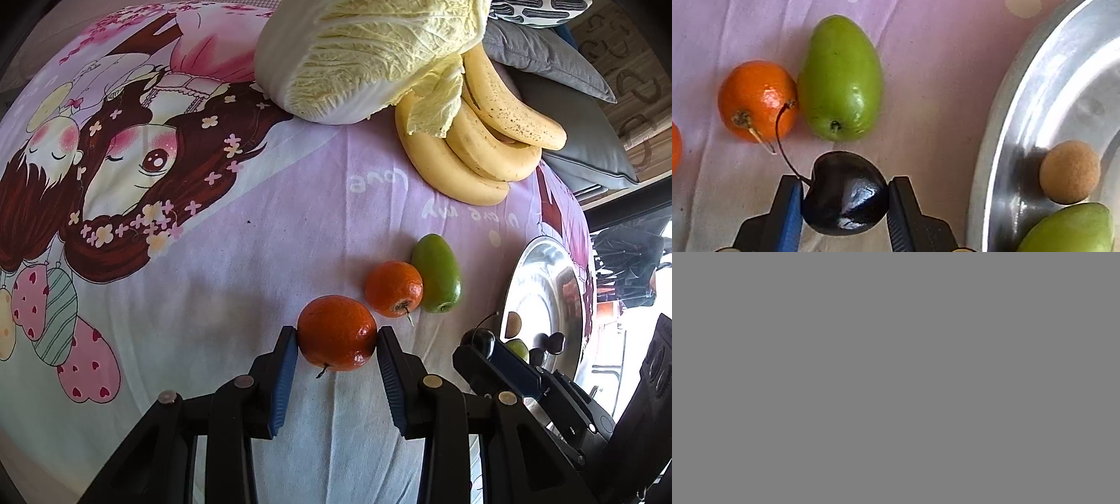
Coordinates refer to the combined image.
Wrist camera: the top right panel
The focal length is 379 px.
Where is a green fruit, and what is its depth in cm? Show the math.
Pixel: (841, 78)
Opposite edges: (798, 78), (882, 78)
Size in the image = 882 - 798 = 84 px
Physical size ≈ 3.6 cm
Distance = focal length · physical size / size in the image = 379 · 3.6 / 84 = 16.2 cm
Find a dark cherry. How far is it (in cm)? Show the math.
Pixel: (844, 203)
Opposite edges: (836, 236), (860, 156)
Size in the image = √((860 - 836)² + (236 - 156)²) = 84 px
Physical size ≈ 2.7 cm
Distance = focal length · physical size / size in the image = 379 · 2.7 / 84 = 12.2 cm
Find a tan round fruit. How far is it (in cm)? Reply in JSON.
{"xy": [1069, 172], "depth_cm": 12.6}
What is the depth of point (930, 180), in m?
0.15
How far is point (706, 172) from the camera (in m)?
0.18
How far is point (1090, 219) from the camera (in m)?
0.11
